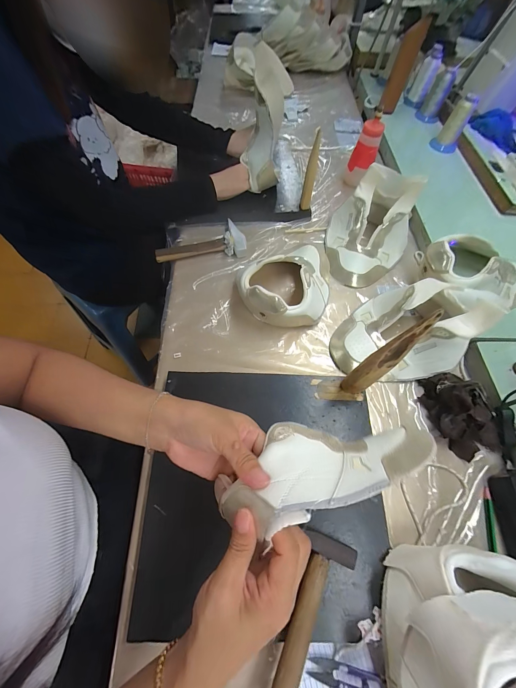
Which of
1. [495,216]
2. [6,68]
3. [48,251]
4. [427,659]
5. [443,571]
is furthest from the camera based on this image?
[495,216]

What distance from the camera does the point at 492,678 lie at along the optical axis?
0.688ft

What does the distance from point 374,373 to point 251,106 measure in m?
0.868

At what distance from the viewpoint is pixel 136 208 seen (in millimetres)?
556

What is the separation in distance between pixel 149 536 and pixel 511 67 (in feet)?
4.386

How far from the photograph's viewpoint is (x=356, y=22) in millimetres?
934

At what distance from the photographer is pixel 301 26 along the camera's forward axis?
2.927 ft

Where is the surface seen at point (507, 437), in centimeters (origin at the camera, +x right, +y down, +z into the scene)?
(36.5, 13.7, 39.6)

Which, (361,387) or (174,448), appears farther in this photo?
(361,387)

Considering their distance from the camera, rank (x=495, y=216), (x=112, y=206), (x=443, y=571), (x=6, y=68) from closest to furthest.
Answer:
(x=443, y=571), (x=6, y=68), (x=112, y=206), (x=495, y=216)

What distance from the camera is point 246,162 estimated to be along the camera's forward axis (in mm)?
594

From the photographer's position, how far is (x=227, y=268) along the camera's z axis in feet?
1.793

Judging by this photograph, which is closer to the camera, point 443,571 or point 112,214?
point 443,571

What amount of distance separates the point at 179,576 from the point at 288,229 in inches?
25.47

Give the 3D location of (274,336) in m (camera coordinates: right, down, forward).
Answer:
(0.030, -0.014, 0.486)

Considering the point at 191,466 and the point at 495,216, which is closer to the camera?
the point at 191,466

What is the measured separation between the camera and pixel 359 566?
1.046 feet

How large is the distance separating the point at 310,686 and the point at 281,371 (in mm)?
356

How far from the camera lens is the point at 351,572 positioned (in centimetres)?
31.7

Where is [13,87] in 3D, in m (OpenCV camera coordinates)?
(-0.340, -0.356, 0.378)

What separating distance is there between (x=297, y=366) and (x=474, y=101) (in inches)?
31.59

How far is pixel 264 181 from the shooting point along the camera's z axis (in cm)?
58.8

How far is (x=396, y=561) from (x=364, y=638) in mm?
82
